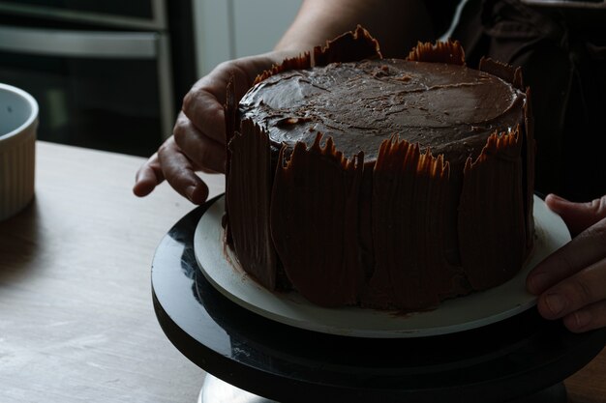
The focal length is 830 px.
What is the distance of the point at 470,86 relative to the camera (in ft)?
2.79

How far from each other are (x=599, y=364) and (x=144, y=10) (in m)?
1.78

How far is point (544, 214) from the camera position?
2.93ft

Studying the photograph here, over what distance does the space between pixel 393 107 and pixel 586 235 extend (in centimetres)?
22

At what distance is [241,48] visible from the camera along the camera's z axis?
233 centimetres

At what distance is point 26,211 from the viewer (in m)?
1.24

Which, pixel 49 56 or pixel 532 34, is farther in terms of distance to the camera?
pixel 49 56

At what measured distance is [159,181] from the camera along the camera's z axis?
1124mm

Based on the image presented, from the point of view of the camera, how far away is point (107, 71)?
2.49 meters

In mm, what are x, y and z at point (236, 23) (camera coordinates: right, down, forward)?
(-184, -494, 2295)

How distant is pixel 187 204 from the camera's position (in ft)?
4.02

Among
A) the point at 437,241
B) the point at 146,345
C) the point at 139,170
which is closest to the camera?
the point at 437,241

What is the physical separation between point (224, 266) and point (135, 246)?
0.37m

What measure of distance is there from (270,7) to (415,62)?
4.47 feet

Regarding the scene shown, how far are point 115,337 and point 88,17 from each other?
1.67m

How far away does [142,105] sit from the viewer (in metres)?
2.50

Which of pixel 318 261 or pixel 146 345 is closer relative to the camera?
pixel 318 261

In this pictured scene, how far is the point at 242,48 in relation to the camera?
7.63 ft

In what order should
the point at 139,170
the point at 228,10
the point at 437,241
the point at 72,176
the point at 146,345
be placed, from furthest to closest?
1. the point at 228,10
2. the point at 72,176
3. the point at 139,170
4. the point at 146,345
5. the point at 437,241

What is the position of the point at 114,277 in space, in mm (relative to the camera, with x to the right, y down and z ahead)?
(-245, 100, 1078)

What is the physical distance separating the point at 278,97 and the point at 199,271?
195 millimetres

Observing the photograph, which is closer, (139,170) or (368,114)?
(368,114)

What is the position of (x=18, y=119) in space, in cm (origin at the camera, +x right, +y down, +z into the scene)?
(-44, -13, 127)
